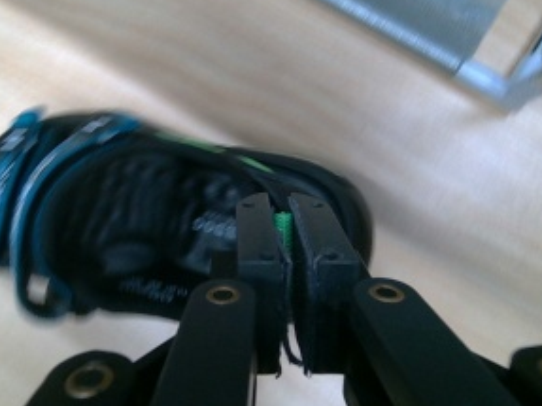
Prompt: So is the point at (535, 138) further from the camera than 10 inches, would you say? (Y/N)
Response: N

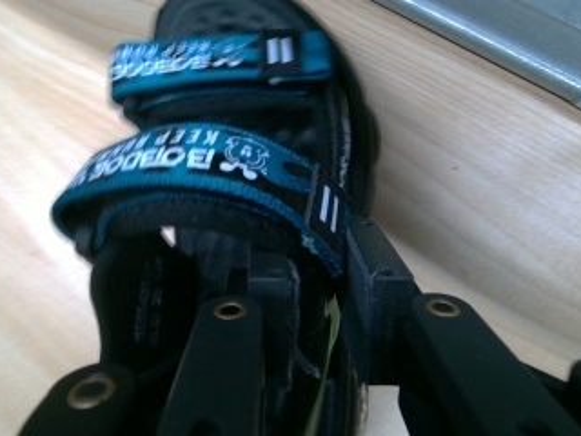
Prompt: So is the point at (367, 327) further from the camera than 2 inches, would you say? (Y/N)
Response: Y

